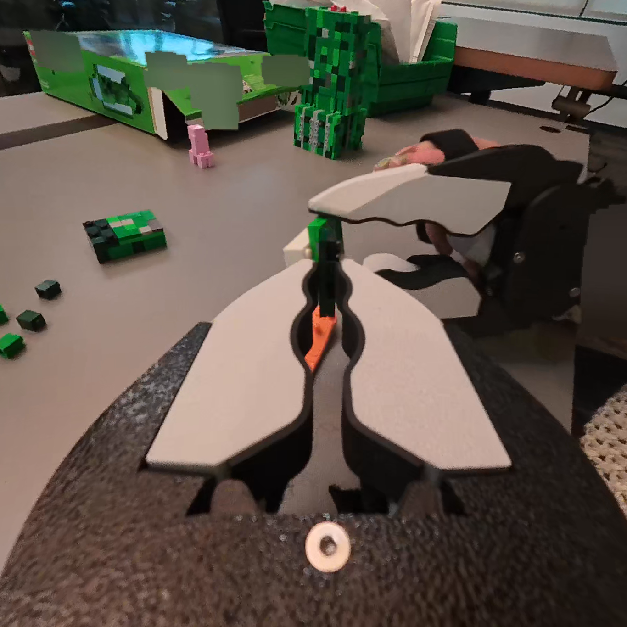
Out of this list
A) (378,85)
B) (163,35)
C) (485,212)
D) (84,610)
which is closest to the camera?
(84,610)

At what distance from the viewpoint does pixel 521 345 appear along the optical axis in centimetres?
23.7

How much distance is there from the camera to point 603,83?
1.965 feet

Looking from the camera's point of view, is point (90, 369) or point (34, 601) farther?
point (90, 369)

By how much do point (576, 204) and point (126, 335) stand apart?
0.247 metres

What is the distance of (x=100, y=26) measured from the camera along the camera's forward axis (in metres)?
2.687

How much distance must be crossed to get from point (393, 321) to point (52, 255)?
27.6cm

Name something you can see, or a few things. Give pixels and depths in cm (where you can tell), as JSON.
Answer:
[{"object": "green built panel", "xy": [124, 236], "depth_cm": 26.7}, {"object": "grey table", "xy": [26, 422], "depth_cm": 18.1}, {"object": "green bin", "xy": [412, 73], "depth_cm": 56.6}, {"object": "green box", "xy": [107, 73], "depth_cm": 44.1}, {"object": "thin dark green Lego plate", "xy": [327, 278]}]

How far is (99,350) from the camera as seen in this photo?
213mm

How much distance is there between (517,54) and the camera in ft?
2.094

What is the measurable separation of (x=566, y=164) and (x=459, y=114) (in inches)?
23.16

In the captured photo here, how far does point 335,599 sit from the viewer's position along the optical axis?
4.7 cm

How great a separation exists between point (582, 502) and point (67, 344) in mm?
239

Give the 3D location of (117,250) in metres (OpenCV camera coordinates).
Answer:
(-0.140, -0.048, 0.269)

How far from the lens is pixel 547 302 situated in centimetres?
19.4

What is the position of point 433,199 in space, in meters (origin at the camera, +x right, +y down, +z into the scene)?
(0.055, -0.054, 0.164)

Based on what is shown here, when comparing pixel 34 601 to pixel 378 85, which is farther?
pixel 378 85

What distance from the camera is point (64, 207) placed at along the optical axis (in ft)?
1.051
